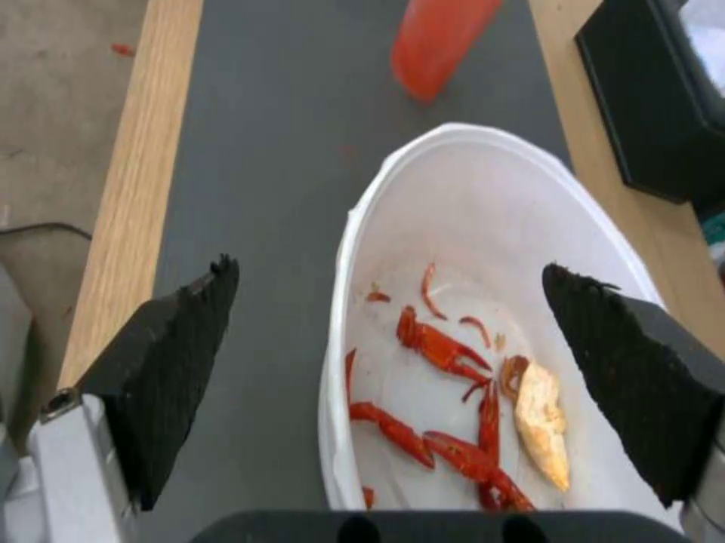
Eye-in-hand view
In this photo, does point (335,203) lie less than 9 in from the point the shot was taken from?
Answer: No.
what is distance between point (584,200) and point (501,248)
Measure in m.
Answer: About 0.057 m.
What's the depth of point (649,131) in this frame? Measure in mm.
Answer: About 421 mm.
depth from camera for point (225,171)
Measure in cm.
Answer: About 25.5 cm.
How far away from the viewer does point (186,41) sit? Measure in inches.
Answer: About 11.0 in.
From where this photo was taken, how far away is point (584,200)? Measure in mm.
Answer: About 231 mm.
